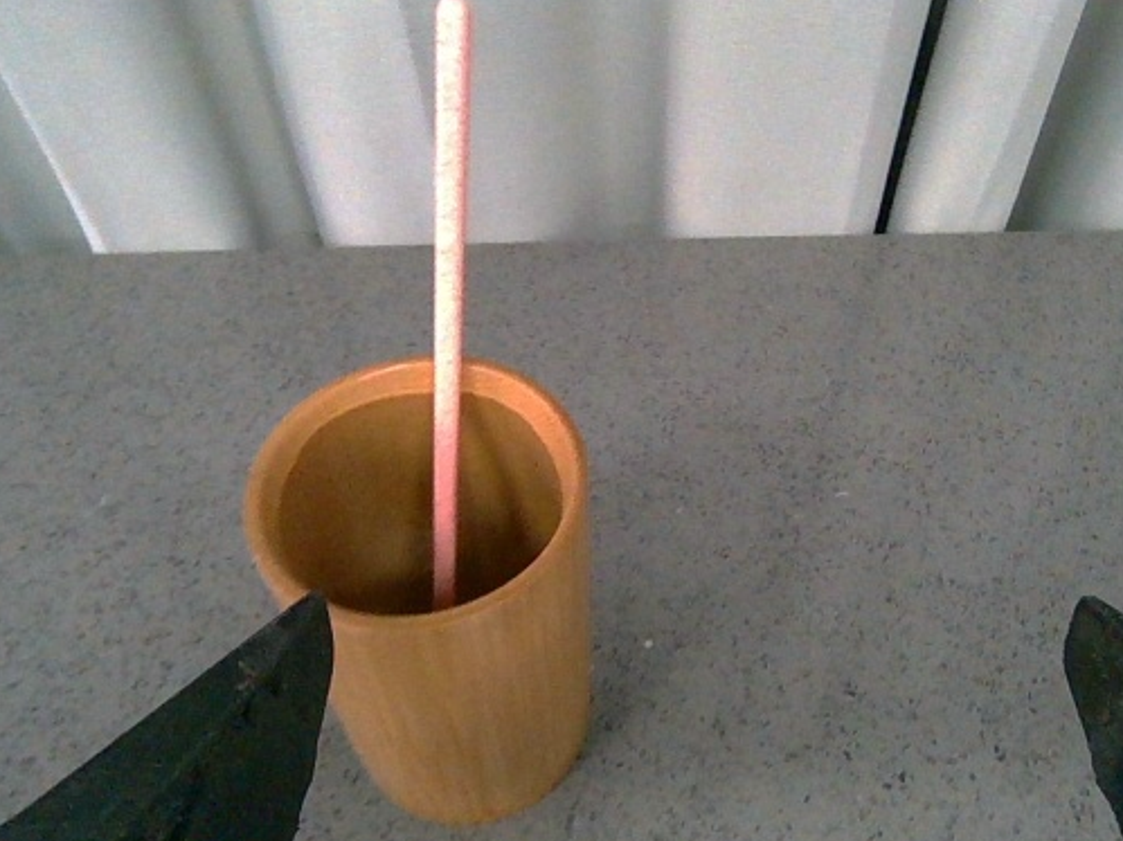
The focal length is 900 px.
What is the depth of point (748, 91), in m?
0.435
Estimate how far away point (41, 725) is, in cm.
30.7
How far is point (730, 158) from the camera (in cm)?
46.5
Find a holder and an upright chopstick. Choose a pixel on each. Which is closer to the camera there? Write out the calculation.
Holder: pixel (448, 621), depth: about 18.5 cm
Upright chopstick: pixel (448, 273), depth: about 22.3 cm
Comparison: 18.5 < 22.3
Closer to the camera: holder
